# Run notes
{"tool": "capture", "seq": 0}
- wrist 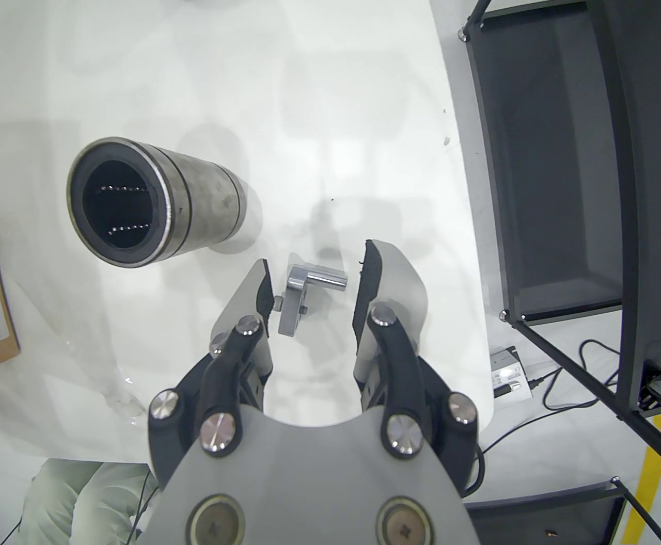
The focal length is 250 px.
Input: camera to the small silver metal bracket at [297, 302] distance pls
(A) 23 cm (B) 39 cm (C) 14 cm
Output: (C)
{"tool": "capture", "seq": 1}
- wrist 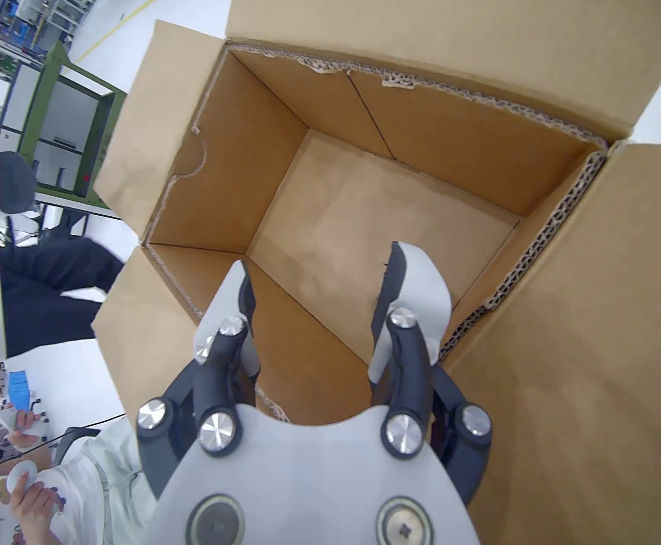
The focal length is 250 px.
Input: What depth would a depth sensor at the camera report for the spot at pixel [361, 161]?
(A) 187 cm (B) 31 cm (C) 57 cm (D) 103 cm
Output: (B)
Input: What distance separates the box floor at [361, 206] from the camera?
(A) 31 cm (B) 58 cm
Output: (A)
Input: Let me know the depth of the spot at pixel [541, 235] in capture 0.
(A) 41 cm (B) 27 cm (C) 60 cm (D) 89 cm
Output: (C)
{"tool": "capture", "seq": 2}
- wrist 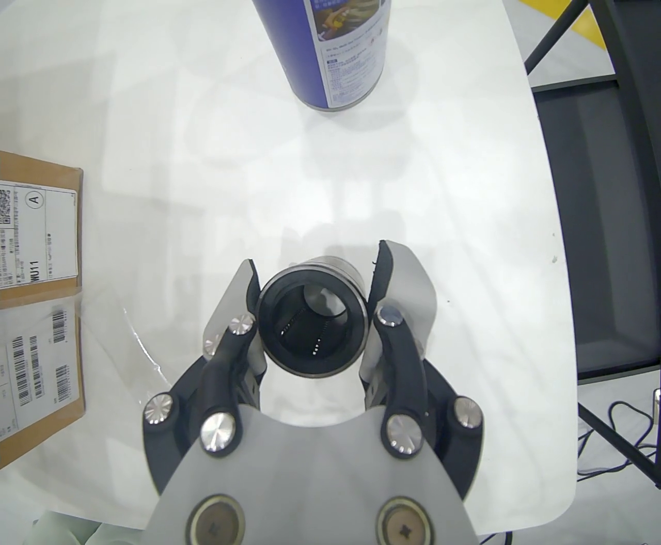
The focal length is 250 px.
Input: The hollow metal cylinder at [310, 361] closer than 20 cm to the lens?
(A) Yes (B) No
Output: (A)
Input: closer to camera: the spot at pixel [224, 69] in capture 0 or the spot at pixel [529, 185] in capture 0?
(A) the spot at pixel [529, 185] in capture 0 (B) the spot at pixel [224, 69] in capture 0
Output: (B)
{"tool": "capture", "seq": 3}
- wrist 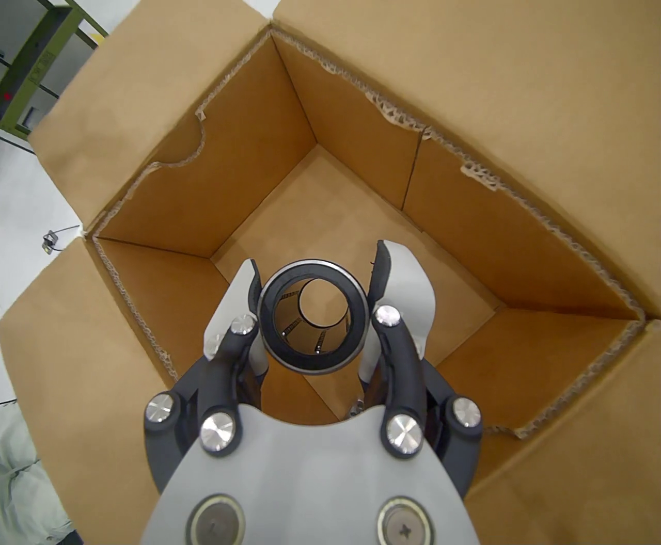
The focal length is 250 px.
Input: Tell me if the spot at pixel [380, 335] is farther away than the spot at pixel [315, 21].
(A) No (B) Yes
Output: (A)
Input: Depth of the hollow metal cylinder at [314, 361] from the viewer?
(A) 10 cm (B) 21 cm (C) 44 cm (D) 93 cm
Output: (A)
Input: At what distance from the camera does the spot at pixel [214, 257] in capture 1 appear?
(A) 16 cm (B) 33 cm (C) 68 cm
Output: (B)
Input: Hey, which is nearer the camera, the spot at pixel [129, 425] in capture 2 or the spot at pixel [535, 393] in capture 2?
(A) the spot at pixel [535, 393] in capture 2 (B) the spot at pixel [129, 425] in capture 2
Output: (A)
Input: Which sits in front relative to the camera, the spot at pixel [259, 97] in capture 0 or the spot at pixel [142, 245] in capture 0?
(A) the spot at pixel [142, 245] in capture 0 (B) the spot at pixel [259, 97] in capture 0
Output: (A)
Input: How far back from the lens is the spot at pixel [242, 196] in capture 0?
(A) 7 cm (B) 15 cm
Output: (B)
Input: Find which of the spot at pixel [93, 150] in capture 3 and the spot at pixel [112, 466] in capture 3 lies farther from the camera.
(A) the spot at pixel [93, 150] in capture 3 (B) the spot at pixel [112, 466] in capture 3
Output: (A)
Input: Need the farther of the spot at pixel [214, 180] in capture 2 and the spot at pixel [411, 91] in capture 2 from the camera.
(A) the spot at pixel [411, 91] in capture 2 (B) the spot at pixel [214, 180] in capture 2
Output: (B)
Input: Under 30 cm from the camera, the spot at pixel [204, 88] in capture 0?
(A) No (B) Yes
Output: (B)
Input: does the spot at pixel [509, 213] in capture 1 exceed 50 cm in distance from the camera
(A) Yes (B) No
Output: (B)
